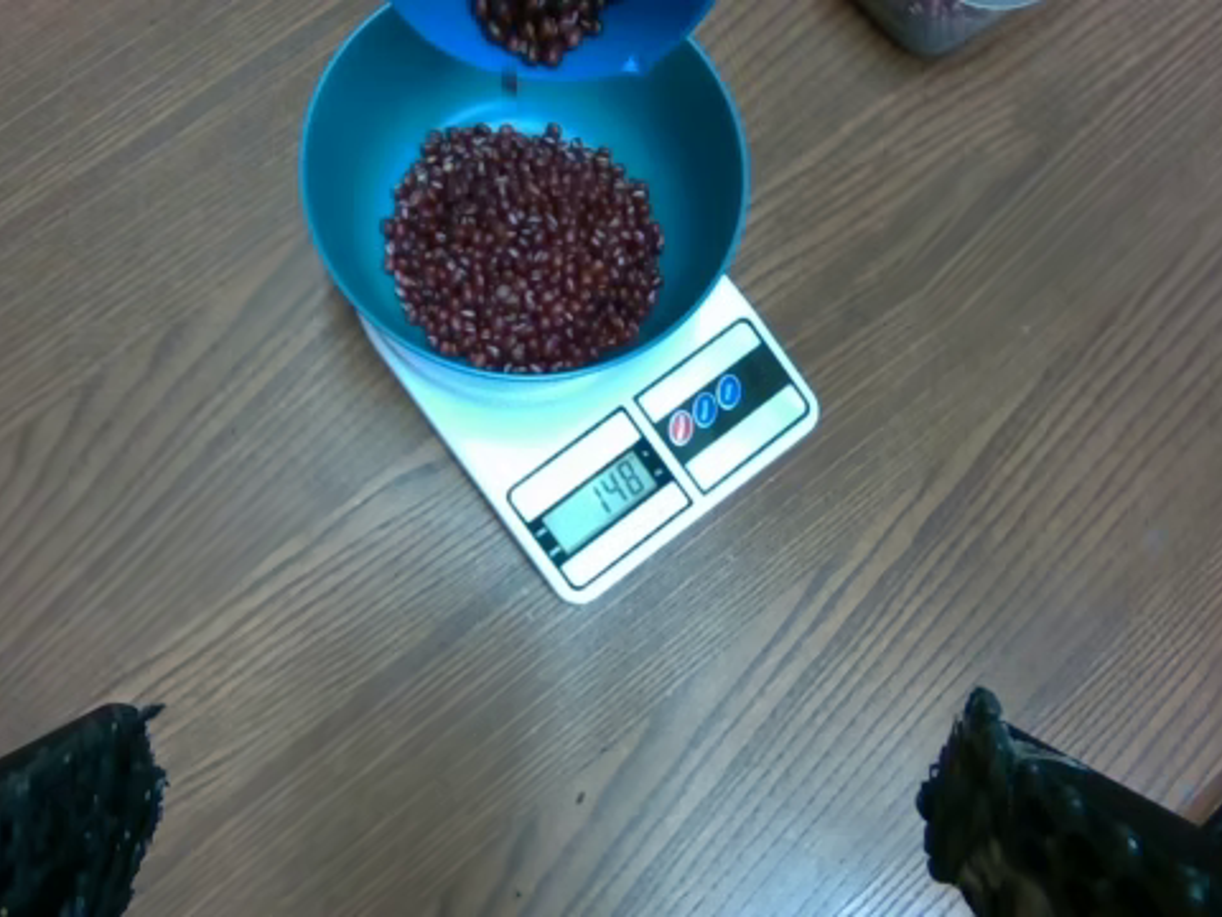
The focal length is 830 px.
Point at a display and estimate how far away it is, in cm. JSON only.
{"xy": [617, 487], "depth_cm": 37.6}
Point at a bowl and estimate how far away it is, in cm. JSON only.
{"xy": [395, 92], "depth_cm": 34.1}
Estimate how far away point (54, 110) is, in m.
0.406
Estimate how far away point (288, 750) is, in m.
0.364
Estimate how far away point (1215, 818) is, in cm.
38.4
